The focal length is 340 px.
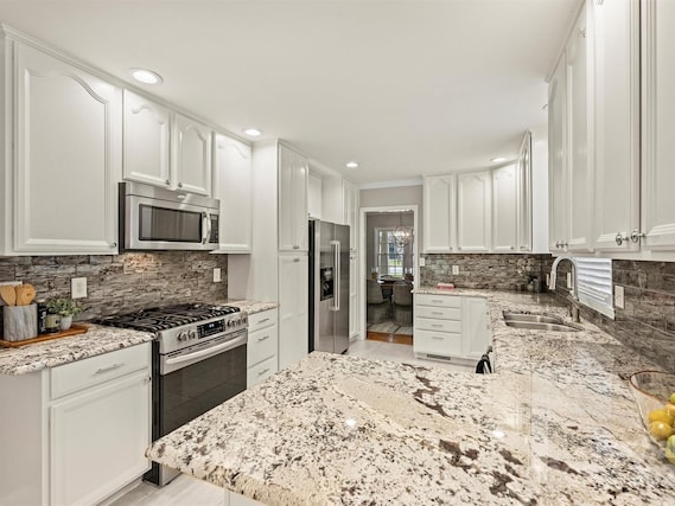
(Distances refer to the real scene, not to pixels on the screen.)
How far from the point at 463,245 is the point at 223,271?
2.95 m

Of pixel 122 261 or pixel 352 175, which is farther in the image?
pixel 352 175

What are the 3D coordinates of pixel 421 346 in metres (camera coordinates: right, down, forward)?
(1.06, 1.18, 4.30)

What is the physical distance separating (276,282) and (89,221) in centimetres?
156

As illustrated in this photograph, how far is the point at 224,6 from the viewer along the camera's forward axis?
58.2 inches

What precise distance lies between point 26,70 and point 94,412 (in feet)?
5.60

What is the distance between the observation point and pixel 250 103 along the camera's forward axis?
7.98 ft

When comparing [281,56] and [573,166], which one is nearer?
[573,166]

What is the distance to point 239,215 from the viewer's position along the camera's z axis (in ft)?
10.1

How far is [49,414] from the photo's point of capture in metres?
1.52

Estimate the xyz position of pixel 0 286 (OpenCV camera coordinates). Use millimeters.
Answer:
(-1731, 171, 1767)

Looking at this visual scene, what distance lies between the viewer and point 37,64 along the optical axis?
1715 millimetres

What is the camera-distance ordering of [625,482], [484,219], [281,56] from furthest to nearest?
[484,219] → [281,56] → [625,482]

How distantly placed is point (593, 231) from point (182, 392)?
2.27 metres

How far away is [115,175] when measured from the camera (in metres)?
2.08

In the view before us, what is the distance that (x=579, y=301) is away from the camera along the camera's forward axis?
243 centimetres

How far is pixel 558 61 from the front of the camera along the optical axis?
1818mm

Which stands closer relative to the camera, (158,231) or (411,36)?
(411,36)

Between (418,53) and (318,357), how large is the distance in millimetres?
1621

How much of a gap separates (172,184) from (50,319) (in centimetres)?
110

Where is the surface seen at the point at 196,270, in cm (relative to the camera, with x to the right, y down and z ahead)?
(-123, 16, 300)

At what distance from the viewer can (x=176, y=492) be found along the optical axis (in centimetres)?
195

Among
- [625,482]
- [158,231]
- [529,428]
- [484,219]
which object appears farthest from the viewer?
[484,219]
